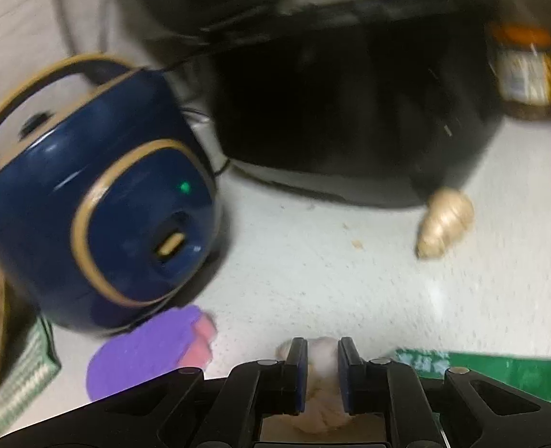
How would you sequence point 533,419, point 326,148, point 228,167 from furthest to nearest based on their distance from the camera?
point 228,167 → point 326,148 → point 533,419

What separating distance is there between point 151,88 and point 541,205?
32.9cm

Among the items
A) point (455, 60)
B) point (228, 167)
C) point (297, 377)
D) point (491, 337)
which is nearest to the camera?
point (297, 377)

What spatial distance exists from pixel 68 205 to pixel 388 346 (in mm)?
217

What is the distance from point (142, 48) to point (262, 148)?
0.841ft

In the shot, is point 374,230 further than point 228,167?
No

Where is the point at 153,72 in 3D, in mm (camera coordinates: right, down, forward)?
(-105, -128, 271)

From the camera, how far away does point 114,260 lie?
0.217 metres

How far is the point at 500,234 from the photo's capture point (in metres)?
0.237

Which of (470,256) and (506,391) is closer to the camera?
(506,391)

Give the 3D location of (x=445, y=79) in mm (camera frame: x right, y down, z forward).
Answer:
(115, -104, 216)

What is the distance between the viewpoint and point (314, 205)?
0.347m

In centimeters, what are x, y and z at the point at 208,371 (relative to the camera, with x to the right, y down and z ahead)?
(-5.0, 10.3, 23.9)

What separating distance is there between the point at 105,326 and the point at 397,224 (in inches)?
9.95

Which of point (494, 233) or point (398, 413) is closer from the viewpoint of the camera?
point (398, 413)

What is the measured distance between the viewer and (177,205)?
245 millimetres

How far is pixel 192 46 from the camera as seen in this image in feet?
1.304

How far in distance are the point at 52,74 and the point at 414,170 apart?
0.990 ft

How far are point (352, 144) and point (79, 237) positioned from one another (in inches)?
7.94

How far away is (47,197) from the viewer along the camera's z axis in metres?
0.191

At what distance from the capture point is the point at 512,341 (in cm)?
17.0

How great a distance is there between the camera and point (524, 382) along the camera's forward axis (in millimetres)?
143

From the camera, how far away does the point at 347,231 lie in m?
0.301
